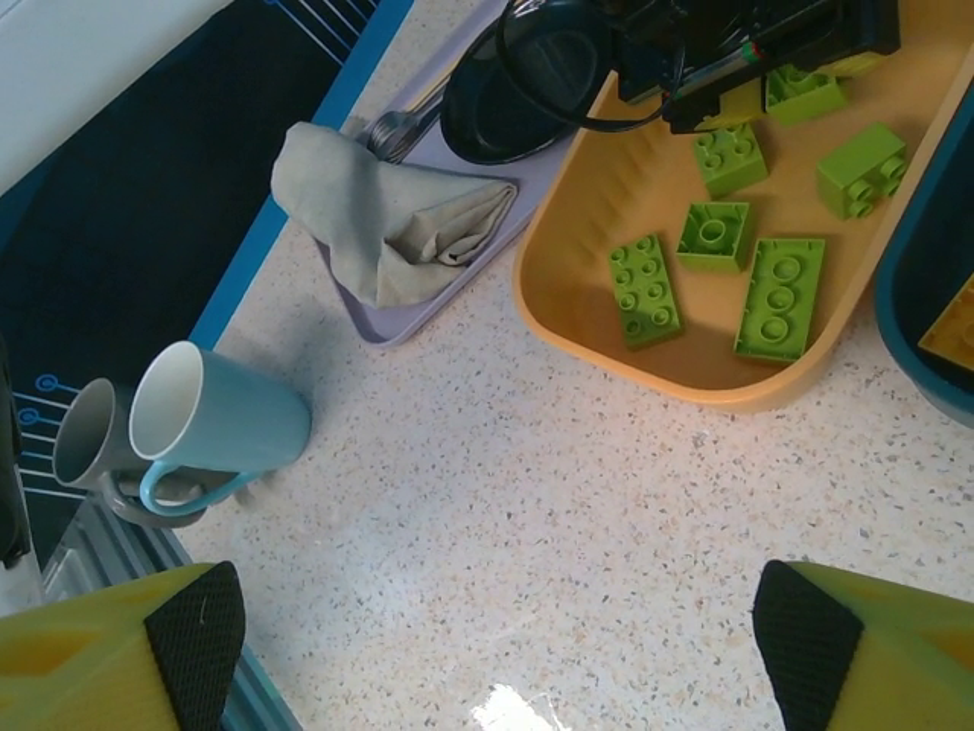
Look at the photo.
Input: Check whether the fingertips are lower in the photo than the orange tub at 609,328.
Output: yes
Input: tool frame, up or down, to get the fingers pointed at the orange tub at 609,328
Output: down
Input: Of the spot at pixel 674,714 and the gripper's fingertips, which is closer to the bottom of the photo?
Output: the spot at pixel 674,714
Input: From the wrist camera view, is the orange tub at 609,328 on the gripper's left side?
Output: no
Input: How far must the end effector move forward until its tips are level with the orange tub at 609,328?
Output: 0.254 m
